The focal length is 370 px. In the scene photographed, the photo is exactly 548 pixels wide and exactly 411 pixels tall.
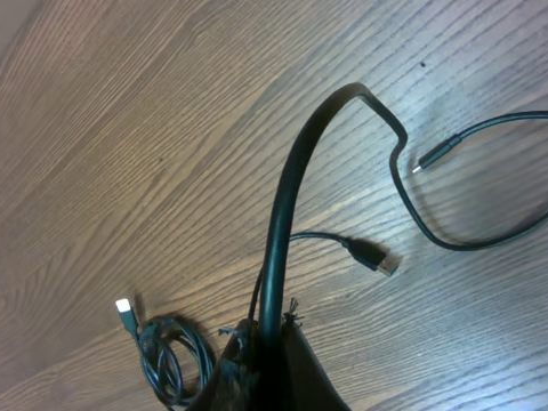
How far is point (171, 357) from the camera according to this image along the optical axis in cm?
40.6

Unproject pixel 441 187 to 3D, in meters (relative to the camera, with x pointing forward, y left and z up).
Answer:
(0.276, -0.125, 0.013)

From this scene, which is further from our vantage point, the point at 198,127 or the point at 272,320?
the point at 198,127

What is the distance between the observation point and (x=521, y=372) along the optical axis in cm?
27.1

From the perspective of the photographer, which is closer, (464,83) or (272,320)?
(272,320)

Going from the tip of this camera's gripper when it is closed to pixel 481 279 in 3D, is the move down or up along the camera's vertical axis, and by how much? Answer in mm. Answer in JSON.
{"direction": "down", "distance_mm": 20}

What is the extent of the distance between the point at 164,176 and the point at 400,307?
25.9 cm

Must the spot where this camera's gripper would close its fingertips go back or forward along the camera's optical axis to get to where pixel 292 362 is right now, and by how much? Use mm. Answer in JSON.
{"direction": "back", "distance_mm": 26}

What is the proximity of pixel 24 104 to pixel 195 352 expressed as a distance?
0.376 metres

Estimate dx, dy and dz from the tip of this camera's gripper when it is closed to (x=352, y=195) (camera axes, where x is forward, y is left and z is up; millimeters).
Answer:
(210, -64, 42)

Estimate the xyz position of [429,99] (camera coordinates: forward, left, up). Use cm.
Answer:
(27.0, -11.5, 7.8)

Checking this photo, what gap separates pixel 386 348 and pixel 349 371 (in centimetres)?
4.2

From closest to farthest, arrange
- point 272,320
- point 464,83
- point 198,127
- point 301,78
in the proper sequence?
point 272,320, point 464,83, point 301,78, point 198,127

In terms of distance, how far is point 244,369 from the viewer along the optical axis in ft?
0.216

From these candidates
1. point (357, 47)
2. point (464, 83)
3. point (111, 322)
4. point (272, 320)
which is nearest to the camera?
point (272, 320)

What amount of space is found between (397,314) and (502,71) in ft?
0.647

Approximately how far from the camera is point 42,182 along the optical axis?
0.474 metres

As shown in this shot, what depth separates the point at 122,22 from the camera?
1.254ft

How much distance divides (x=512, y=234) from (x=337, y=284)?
139 mm

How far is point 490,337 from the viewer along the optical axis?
0.276 metres

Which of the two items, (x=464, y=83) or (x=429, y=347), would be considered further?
(x=429, y=347)

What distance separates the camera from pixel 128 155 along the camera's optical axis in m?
0.404

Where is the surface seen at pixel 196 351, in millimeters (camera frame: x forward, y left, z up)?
(381, 79, -150)

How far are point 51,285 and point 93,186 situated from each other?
16.7 cm

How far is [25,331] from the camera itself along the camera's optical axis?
1.768 ft

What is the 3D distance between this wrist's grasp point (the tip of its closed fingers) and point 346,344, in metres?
0.256

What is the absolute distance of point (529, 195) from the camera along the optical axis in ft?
0.828
